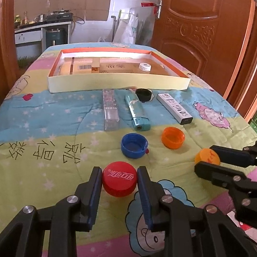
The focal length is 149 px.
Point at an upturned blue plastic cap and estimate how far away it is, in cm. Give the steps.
Pixel: (134, 145)
Opposite edges: (120, 144), (147, 147)
Span in pixels = √((147 − 120)² + (147 − 144)²) = 27 px
Real span ≈ 3.1 cm
Distance from the camera = focal length × real span / span in pixels = 149 × 3.1 / 27 = 17.1 cm
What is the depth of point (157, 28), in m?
0.95
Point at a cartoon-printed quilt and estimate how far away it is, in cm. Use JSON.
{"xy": [30, 137], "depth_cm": 16.4}
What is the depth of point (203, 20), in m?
0.54
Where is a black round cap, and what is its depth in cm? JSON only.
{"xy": [144, 94], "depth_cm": 26.9}
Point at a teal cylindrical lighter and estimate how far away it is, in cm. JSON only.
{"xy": [136, 113], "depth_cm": 21.1}
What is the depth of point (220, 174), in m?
0.11
